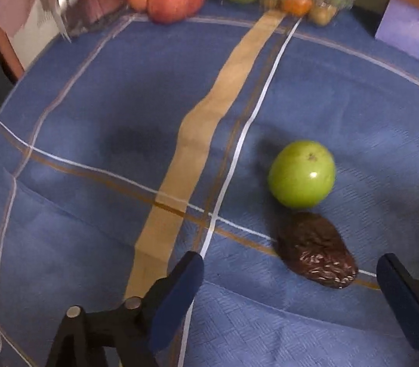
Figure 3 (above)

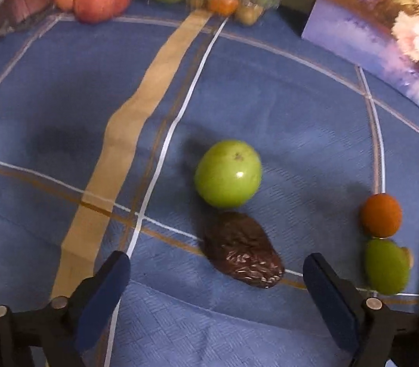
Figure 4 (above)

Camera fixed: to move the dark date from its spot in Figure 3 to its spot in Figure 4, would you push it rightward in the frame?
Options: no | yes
no
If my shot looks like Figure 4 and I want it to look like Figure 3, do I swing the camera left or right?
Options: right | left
left
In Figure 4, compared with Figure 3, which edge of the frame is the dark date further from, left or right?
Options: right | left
right
